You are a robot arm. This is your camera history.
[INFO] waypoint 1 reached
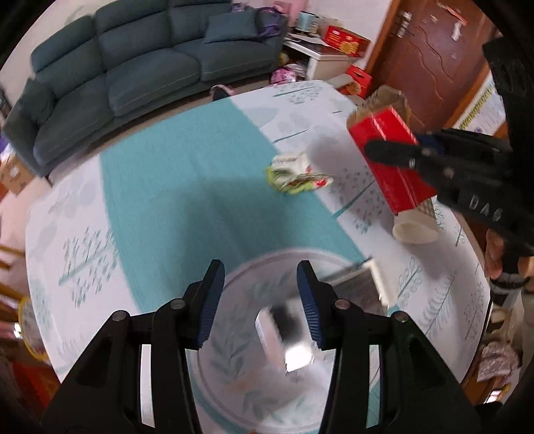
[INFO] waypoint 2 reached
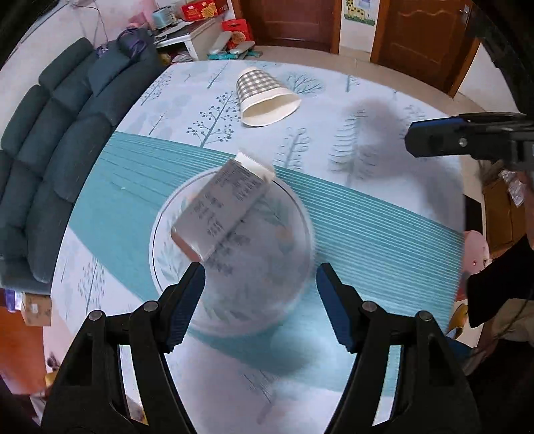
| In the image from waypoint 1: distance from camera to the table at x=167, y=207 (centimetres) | 22.2 |
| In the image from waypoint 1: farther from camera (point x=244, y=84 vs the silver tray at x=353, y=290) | point x=244, y=84 |
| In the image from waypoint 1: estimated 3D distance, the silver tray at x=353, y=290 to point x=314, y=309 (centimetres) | 12.6 |
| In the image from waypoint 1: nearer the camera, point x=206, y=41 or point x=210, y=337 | point x=210, y=337 |
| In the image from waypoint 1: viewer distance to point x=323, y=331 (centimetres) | 6.7 |
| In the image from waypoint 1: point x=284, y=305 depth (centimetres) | 16.8 |
